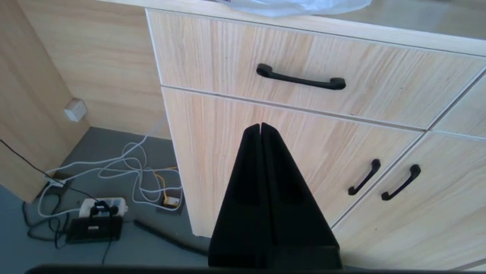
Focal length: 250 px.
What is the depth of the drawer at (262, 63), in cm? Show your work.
Actual span ≈ 41.1 cm
Edges: (156, 47), (457, 94)
Apparent span = √((457 - 156)² + (94 - 47)²) = 305 px
Distance from the camera = focal length × actual span / apparent span = 250 × 41.1 / 305 = 33.7 cm
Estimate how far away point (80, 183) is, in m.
1.141
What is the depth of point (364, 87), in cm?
34.5
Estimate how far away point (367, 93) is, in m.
0.353
